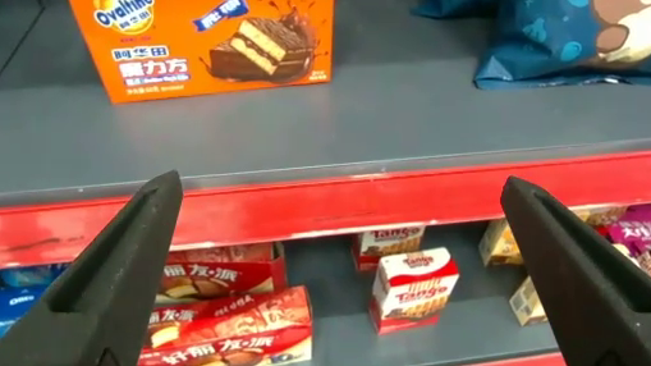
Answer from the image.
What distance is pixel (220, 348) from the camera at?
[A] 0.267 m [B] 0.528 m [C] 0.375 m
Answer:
B
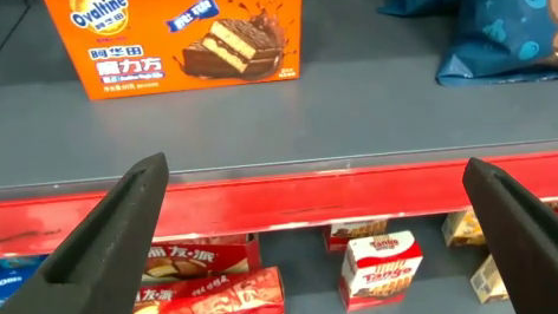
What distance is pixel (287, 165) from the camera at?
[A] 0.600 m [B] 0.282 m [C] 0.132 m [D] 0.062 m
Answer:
B
